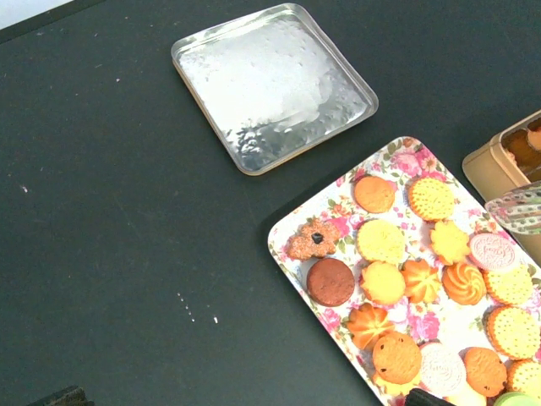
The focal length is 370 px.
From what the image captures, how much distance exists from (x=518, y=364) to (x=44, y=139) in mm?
510

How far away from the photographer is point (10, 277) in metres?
0.317

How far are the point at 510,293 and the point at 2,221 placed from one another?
0.495m

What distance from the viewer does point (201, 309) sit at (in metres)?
0.333

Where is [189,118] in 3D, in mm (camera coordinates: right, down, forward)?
(-89, -92, 398)

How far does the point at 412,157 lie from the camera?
418mm

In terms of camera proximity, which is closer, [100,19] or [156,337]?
[156,337]

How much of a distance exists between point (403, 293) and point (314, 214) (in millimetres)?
112

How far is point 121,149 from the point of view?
1.229 ft

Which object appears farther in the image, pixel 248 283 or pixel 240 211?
pixel 240 211

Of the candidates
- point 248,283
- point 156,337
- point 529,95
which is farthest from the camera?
point 529,95

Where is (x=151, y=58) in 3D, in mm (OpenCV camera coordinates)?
(-137, -167, 417)

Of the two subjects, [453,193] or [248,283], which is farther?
[453,193]

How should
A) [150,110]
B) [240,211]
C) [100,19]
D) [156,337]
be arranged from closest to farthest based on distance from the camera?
[156,337]
[240,211]
[150,110]
[100,19]

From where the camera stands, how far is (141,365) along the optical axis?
31.0 centimetres

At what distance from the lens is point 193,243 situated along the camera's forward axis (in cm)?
35.3

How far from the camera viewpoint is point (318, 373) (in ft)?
1.082

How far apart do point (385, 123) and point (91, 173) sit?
12.85 inches

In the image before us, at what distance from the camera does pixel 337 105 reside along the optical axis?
1.404ft

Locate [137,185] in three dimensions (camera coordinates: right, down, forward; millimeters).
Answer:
(-135, -17, 364)

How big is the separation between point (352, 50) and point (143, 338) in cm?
40.3

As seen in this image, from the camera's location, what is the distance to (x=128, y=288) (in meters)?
0.330

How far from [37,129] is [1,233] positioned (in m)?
0.113
